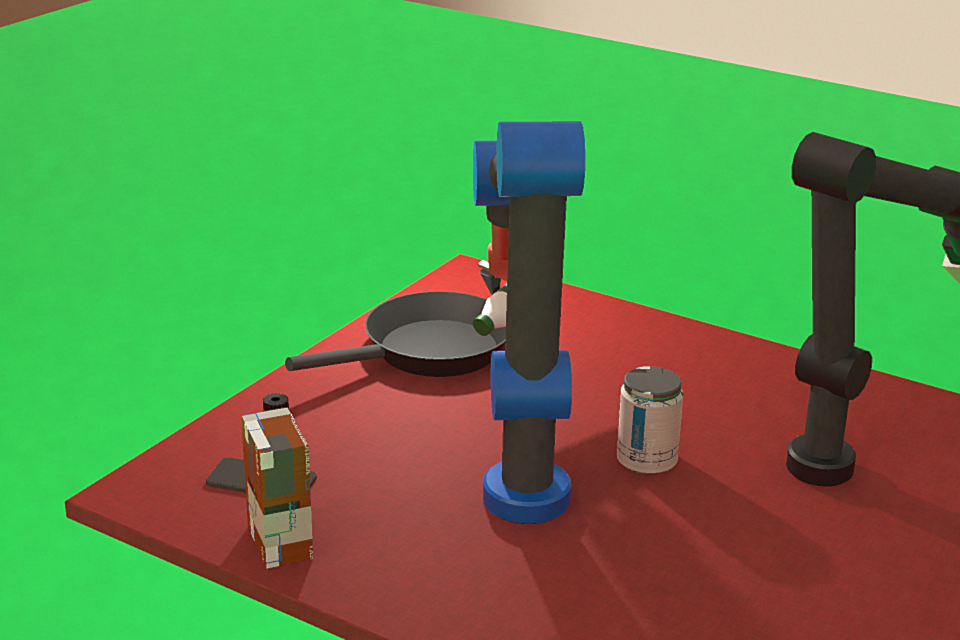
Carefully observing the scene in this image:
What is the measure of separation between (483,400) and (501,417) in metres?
0.347

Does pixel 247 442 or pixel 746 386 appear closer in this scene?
pixel 247 442

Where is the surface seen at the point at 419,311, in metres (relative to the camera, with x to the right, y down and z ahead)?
(-0.101, -0.014, 2.579)

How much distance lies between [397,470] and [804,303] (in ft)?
8.961

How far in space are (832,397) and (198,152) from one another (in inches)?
156.88

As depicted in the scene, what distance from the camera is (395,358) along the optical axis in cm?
241.2

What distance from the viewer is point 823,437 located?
2137mm

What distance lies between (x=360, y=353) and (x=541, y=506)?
1.548 feet

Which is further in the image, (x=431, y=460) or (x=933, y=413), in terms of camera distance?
(x=933, y=413)

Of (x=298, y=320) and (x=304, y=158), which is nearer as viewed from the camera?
(x=298, y=320)

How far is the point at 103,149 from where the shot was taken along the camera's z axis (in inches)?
225.58

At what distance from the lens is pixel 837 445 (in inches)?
84.53

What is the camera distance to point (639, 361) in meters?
2.474

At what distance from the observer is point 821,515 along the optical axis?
2.090 metres

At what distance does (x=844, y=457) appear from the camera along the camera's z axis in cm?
215.7

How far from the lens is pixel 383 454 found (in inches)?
87.06

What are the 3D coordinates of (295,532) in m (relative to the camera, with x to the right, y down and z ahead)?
(-0.234, 0.269, 1.954)
